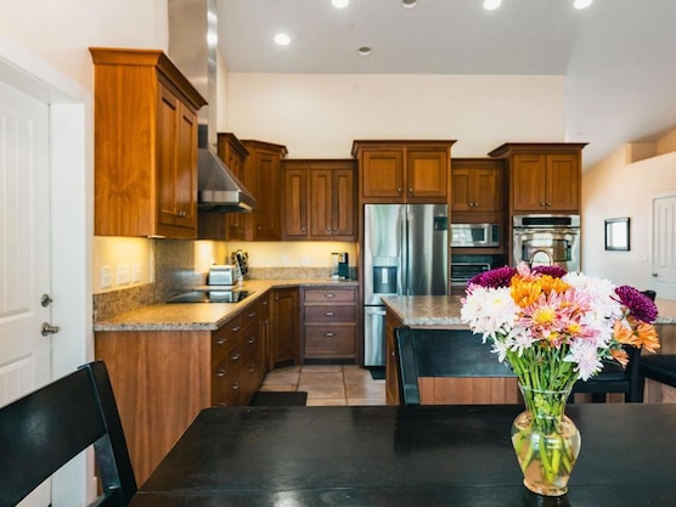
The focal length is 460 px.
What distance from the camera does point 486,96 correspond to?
18.2 feet

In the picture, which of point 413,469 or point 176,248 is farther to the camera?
point 176,248

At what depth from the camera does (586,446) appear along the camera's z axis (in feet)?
3.51

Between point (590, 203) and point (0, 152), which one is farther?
point (590, 203)

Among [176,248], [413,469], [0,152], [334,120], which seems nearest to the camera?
[413,469]

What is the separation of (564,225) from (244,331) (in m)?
3.74

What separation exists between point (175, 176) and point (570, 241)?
14.0 ft

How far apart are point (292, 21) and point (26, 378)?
3.92m

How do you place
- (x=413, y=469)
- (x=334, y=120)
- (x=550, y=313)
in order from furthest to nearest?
1. (x=334, y=120)
2. (x=413, y=469)
3. (x=550, y=313)

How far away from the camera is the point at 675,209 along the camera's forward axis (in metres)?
6.83

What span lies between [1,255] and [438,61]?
4719 mm

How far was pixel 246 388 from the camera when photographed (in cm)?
337

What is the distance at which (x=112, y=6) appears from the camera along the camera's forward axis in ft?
8.29

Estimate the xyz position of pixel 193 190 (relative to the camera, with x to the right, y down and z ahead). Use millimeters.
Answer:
(-953, -419, 3042)

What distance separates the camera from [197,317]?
2.45 m

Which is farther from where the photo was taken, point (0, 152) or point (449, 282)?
point (449, 282)

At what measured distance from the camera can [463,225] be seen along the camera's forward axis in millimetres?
5243

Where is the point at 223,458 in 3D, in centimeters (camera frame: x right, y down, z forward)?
(-25, 46, 102)

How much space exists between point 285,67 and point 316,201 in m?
1.61

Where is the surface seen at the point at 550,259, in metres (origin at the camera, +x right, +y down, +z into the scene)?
(2.34, 0.07, 5.00)

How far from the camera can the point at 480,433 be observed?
114 centimetres

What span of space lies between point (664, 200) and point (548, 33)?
402cm

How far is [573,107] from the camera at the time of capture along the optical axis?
653 centimetres
